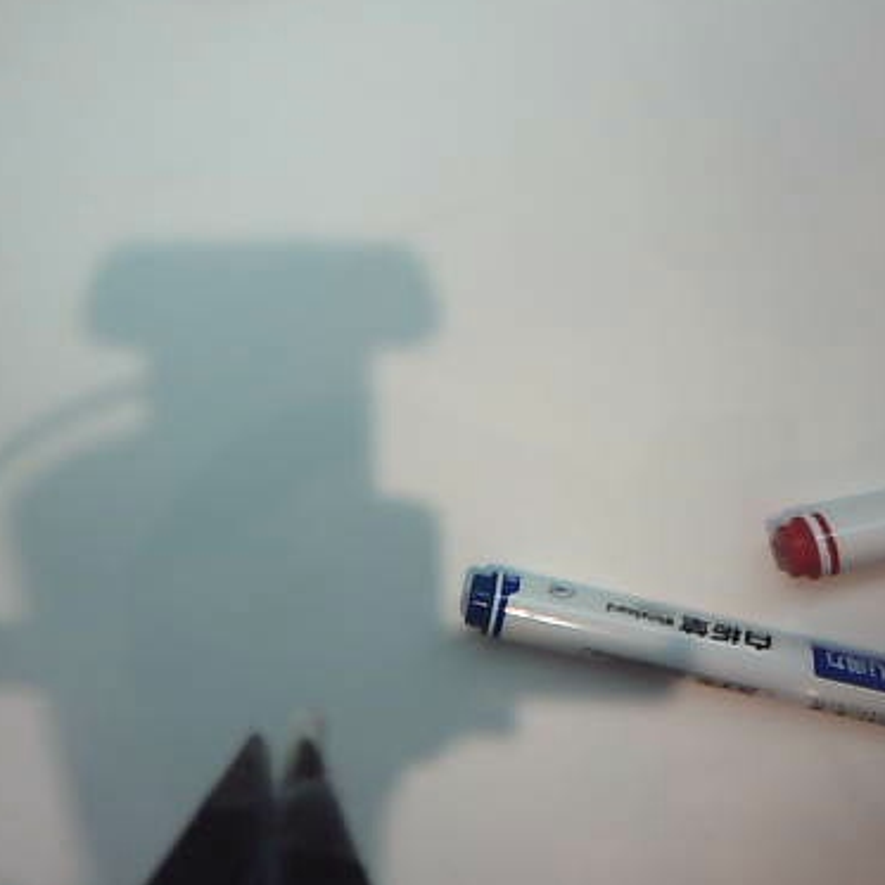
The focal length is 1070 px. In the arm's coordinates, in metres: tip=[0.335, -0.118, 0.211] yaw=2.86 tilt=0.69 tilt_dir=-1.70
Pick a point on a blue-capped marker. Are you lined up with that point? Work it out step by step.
Blue-capped marker: at (513, 606)
Spot straight below the gripper: (424, 624)
Gap right in the image ≈ 0.021 m
Gap up in the image ≈ 0.005 m
Image right, in the arm's axes = (cos(yaw), sin(yaw)) = (cos(2.86), sin(2.86)) = (-0.961, 0.278)
Image up, in the arm's axes = (-sin(yaw), cos(yaw)) = (-0.278, -0.961)
Move = gap right × image right + gap up × image up = 0.021 × (-0.961, 0.278) + 0.005 × (-0.278, -0.961) = (-0.022, 0.001) m
Target = tip + move = (0.335, -0.118) + (-0.022, 0.001) = (0.313, -0.117) m
Distance to move = √((-0.022)² + 0.001²) = 0.022 m
Lined up (within 0.02 m)? 0.022 ≥ 0.02, so no
